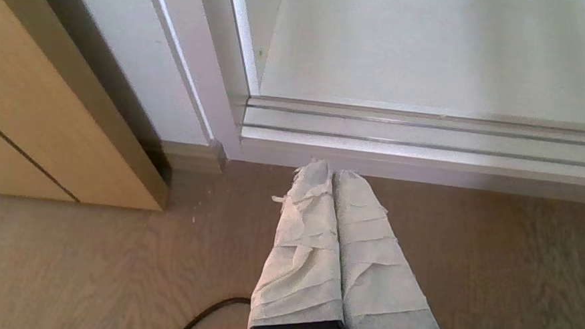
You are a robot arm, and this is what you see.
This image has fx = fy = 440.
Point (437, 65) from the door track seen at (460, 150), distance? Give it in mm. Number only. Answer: 185
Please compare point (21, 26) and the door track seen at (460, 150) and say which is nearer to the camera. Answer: point (21, 26)
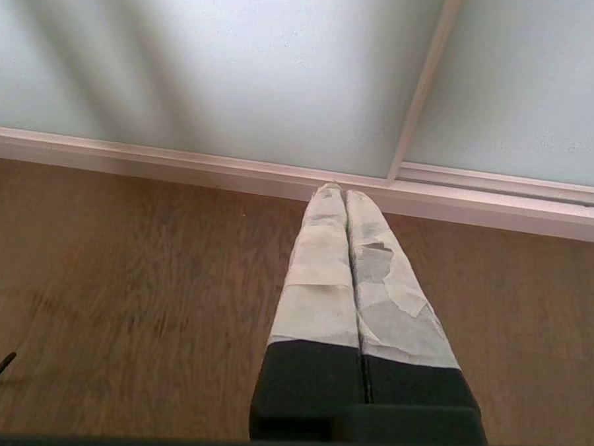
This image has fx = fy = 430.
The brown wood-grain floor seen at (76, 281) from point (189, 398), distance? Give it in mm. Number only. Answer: 298
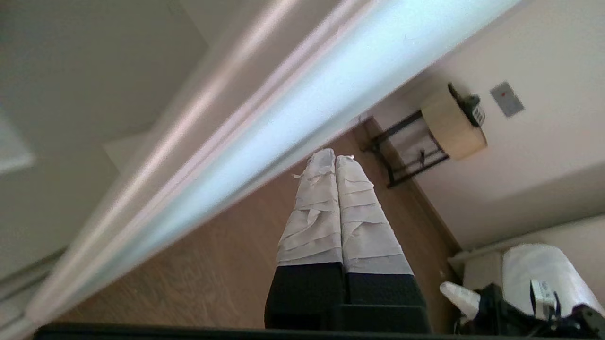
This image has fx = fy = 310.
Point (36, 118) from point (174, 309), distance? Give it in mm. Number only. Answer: 663
